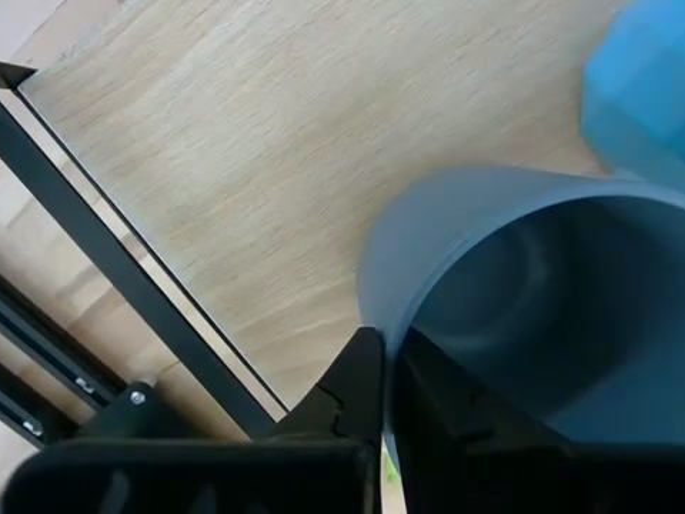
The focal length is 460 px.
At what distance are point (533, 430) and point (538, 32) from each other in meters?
0.158

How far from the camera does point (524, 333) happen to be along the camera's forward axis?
17.1 cm

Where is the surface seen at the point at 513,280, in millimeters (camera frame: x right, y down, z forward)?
(64, 9, 174)

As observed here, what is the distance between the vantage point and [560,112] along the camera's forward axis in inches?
7.01

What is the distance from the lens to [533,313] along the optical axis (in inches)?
6.76

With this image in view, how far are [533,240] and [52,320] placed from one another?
0.320 meters

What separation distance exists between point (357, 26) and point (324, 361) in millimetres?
135

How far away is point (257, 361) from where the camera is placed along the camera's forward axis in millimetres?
201

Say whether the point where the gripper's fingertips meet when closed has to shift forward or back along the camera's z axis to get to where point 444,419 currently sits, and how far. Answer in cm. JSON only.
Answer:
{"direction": "back", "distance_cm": 4.8}

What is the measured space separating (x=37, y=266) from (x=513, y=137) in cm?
30.8

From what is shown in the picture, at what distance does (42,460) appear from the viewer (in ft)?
0.113

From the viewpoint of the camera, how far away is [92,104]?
0.158 metres

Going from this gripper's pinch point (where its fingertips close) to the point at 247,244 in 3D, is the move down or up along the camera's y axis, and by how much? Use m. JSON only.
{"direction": "up", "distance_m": 0.025}

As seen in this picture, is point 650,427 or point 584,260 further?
point 584,260

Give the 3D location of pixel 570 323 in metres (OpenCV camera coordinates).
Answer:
(0.078, 0.023, 0.159)

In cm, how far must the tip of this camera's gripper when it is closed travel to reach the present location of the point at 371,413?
4.6

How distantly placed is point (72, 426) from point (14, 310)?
0.101 meters

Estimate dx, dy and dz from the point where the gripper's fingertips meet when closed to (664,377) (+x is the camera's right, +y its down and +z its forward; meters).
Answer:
(0.079, 0.012, 0.016)

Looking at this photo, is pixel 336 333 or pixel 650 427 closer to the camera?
pixel 650 427

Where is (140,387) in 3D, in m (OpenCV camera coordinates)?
(-0.151, 0.098, 0.341)

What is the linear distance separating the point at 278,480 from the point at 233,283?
159mm

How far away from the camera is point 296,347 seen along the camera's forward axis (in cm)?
20.0

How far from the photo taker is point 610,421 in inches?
5.12

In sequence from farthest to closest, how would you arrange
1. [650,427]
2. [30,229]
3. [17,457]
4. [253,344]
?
1. [17,457]
2. [30,229]
3. [253,344]
4. [650,427]

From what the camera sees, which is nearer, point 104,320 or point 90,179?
point 90,179

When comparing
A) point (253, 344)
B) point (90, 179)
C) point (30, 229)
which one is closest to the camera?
point (90, 179)

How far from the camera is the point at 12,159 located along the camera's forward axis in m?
0.139
